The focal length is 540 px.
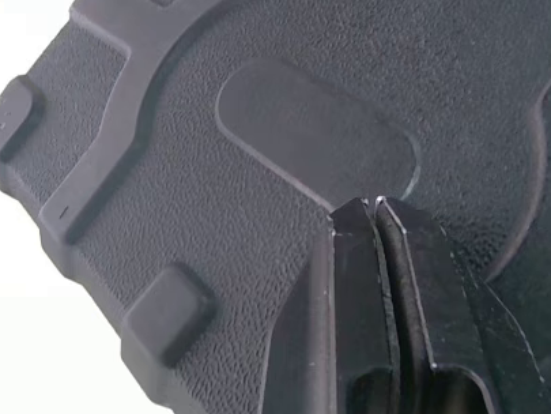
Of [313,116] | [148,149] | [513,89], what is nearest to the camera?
[513,89]

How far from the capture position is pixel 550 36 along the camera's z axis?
107 millimetres

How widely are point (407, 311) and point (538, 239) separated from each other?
4.2cm

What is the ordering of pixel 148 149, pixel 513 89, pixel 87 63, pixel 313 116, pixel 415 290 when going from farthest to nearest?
pixel 87 63
pixel 148 149
pixel 313 116
pixel 513 89
pixel 415 290

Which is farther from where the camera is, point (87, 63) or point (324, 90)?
point (87, 63)

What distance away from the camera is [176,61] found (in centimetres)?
15.5

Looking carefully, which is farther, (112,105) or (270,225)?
(112,105)

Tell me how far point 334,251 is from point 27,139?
0.140m

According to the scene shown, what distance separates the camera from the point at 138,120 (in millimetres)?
154

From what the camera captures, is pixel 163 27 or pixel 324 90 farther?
pixel 163 27

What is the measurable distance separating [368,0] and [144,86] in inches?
2.67

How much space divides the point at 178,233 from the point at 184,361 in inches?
1.21

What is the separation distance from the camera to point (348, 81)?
125 millimetres

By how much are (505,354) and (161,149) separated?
0.354 ft

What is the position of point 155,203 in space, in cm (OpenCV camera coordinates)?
(-3.0, -0.1, 14.0)

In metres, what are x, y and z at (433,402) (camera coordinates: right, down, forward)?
(0.018, 0.022, 0.060)

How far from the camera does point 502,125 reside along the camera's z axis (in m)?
0.104

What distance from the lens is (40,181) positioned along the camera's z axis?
16.8 cm

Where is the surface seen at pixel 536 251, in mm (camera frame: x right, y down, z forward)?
(47, 8, 92)

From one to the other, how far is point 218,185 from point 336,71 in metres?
0.040

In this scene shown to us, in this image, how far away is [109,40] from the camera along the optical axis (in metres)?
0.175

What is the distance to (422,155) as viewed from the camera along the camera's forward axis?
11.0 cm

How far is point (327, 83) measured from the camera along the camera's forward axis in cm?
12.8
